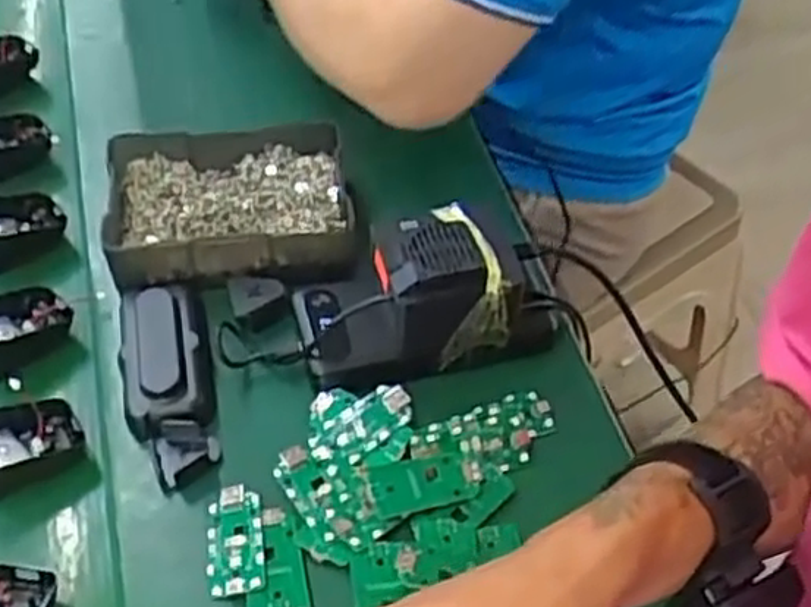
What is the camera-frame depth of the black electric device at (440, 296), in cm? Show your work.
Edges: (296, 324), (544, 268)
True size across the line of sight ≈ 15.2 cm
Size in the image = sqrt((544 - 296)^2 + (324 - 268)^2) = 254 px
Focal length ≈ 970 px
Distance = focal length * true size / size in the image = 970 * 15.2 / 254 = 58.0 cm
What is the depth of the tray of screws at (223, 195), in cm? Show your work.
Edges: (101, 224), (353, 209)
True size across the line of sight ≈ 17.1 cm
Size in the image = sqrt((353 - 101)^2 + (224 - 209)^2) = 252 px
Distance = focal length * true size / size in the image = 970 * 17.1 / 252 = 65.8 cm
